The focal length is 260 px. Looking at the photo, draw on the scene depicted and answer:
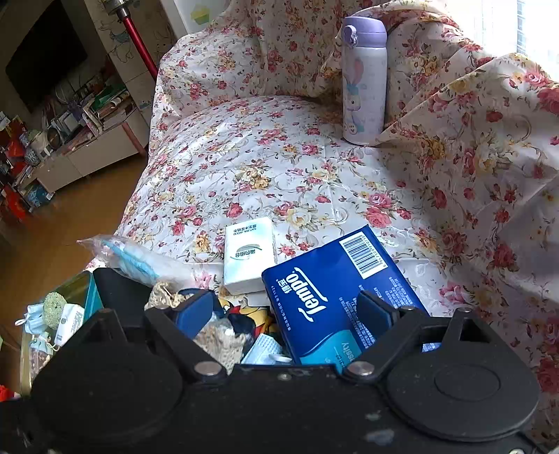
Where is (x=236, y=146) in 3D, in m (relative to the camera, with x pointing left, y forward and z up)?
(0.089, 0.447, 0.148)

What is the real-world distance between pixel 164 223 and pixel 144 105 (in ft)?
4.69

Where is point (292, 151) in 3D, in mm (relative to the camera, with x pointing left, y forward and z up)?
(-10, 400, 123)

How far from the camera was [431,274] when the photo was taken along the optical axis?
0.732ft

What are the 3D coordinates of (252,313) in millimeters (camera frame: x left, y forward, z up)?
(29, 211, -71)

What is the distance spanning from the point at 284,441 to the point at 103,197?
182.4 cm

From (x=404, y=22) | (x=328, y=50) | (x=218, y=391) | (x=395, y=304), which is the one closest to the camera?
(x=218, y=391)

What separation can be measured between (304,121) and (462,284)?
0.39m

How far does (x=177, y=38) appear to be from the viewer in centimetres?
70.6

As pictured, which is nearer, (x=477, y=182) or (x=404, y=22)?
(x=477, y=182)

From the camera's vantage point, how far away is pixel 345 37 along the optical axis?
26.2 centimetres

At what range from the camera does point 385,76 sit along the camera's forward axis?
29.5 centimetres

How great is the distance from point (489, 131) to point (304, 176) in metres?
0.24

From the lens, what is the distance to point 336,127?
0.41m

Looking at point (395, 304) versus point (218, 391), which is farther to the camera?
point (395, 304)

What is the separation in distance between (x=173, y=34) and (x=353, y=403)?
1.12 metres

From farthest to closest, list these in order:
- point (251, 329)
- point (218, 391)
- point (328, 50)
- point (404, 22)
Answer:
point (328, 50) → point (404, 22) → point (251, 329) → point (218, 391)

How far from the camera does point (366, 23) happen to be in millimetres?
238

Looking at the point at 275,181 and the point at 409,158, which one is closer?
the point at 409,158

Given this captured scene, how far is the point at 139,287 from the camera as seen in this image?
0.26m

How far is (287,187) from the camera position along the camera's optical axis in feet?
1.13

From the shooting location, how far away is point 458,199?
0.21 meters

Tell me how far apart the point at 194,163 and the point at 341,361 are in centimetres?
42.0
